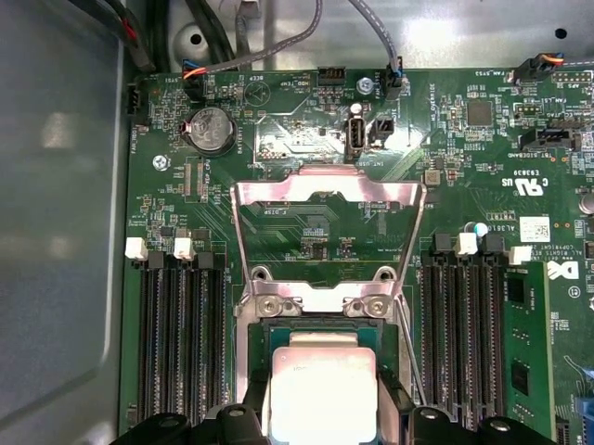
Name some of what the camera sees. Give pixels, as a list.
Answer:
- cpu cover (325, 190)

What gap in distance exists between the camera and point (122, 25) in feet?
0.48

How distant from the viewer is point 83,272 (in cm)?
14.2

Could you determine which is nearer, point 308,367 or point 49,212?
point 49,212

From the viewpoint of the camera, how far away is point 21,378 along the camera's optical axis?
0.11 m

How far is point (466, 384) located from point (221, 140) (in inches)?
5.89

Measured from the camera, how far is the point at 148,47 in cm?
17.2

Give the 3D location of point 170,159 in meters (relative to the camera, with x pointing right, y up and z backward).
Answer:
(-0.058, 0.031, -0.170)

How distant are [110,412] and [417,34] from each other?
23.0 centimetres

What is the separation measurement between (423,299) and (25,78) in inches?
6.56

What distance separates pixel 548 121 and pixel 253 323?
0.529 feet

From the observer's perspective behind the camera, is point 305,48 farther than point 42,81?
Yes

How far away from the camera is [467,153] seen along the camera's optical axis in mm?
166

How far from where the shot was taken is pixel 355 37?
0.609 feet

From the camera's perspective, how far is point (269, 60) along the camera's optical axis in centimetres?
18.5

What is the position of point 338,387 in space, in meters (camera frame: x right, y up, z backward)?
(0.016, -0.062, -0.142)

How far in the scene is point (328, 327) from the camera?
0.15 m

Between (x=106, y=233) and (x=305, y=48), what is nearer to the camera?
(x=106, y=233)
